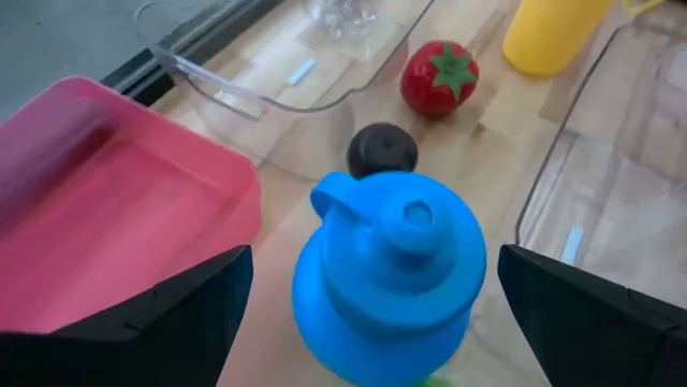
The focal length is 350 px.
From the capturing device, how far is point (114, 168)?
1.003ft

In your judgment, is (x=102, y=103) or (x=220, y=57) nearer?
(x=102, y=103)

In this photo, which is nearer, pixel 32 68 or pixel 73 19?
pixel 32 68

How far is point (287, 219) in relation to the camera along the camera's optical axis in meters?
0.29

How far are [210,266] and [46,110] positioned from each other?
0.27 meters

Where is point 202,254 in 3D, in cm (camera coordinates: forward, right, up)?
(27.4, -11.4, -4.5)

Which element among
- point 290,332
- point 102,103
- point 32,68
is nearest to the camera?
point 290,332

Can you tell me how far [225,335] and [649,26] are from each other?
564mm

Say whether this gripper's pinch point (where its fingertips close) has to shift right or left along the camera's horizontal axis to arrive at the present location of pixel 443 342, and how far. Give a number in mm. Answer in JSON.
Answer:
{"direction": "right", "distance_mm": 25}

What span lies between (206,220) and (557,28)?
0.36 m

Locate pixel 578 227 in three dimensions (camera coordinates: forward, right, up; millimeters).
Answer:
(292, 196, -26)

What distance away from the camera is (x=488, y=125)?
340 millimetres

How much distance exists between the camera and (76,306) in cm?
25.3

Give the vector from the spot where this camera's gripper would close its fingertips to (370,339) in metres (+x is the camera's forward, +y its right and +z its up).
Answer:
(0.004, -0.002, -0.027)

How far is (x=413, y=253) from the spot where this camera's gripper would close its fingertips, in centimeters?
3.0

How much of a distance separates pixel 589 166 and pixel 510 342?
0.19 meters

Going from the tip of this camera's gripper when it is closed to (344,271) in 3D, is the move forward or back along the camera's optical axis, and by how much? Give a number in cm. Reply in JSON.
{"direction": "back", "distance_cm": 2.0}

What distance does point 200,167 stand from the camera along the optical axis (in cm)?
29.1

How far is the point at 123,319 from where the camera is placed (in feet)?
0.20

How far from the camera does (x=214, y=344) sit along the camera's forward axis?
0.08 metres

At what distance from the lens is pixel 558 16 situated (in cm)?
31.4

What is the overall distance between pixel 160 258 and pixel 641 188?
1.372ft

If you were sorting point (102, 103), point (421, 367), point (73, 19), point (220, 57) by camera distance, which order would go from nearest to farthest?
point (421, 367) → point (102, 103) → point (220, 57) → point (73, 19)

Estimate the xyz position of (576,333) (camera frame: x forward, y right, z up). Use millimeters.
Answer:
(77, 51, -30)

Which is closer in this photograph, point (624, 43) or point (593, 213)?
point (593, 213)

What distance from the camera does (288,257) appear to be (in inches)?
10.84

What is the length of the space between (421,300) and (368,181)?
35 mm
